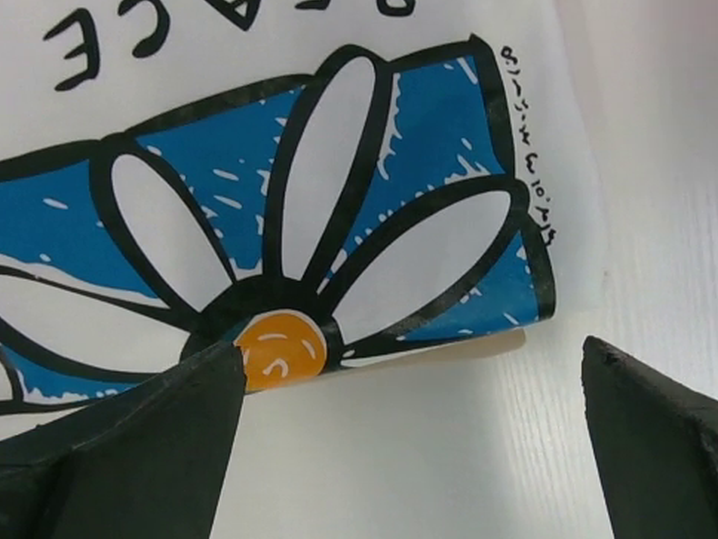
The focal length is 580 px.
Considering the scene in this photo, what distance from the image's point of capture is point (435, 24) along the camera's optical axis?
0.21 meters

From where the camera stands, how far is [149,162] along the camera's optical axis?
216 mm

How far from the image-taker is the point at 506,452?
27.3cm

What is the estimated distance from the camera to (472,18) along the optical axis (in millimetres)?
209

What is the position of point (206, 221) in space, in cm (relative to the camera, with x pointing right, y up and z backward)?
(-5.4, 1.7, -21.4)

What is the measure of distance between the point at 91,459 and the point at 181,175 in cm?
14.9

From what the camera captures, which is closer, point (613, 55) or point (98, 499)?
point (98, 499)

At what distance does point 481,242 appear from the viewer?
21.6cm

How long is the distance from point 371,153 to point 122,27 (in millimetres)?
100

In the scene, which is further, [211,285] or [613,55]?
[613,55]

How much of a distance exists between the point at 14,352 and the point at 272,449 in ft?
0.42

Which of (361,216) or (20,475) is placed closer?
(20,475)

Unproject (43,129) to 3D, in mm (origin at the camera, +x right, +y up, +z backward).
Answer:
(-113, 50, -217)

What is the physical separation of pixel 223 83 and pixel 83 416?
15.0 centimetres

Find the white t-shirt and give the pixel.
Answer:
[263,221]

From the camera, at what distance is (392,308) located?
0.21 metres

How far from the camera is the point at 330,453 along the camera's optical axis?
28.9 cm

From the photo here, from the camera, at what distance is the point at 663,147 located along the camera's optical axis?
25.1 cm
